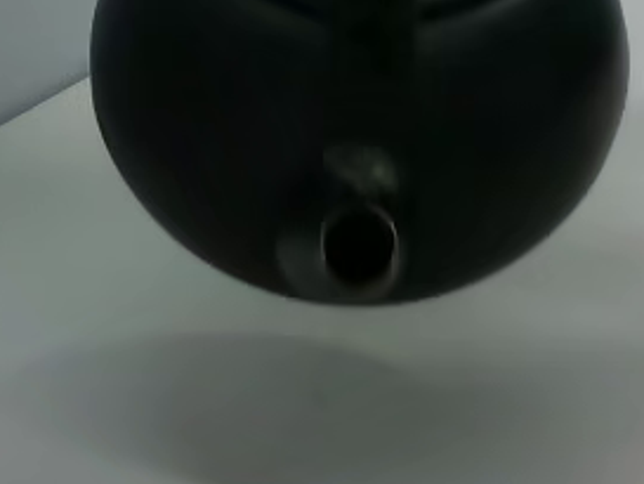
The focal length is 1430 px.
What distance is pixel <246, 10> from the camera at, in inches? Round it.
11 in
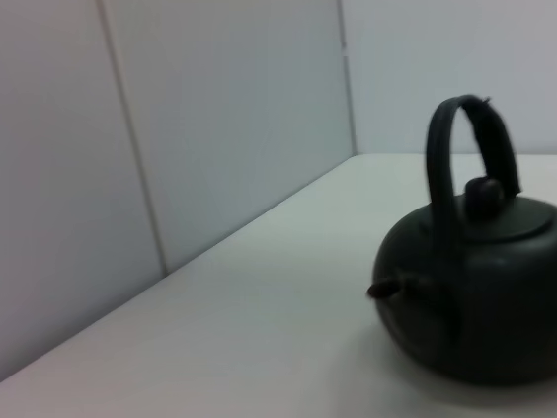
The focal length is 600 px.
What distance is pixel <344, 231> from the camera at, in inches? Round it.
23 in
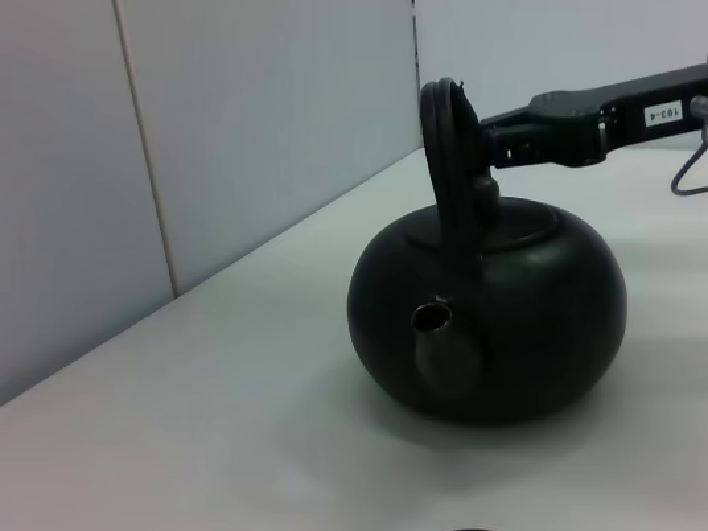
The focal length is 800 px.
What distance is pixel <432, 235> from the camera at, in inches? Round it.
14 in
